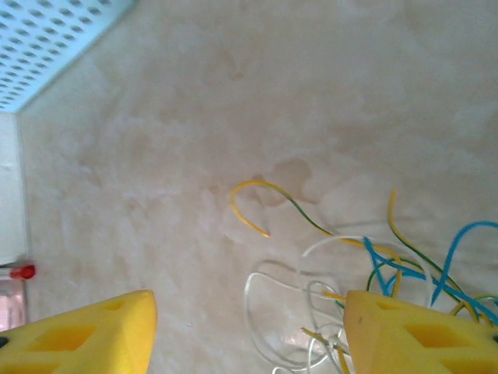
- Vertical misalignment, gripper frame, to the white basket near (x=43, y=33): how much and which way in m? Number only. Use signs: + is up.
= +0.081
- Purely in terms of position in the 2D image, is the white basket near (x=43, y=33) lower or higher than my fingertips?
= higher
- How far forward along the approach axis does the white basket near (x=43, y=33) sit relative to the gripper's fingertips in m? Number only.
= 0.231
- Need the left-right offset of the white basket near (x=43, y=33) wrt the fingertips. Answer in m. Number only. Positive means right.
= -0.179
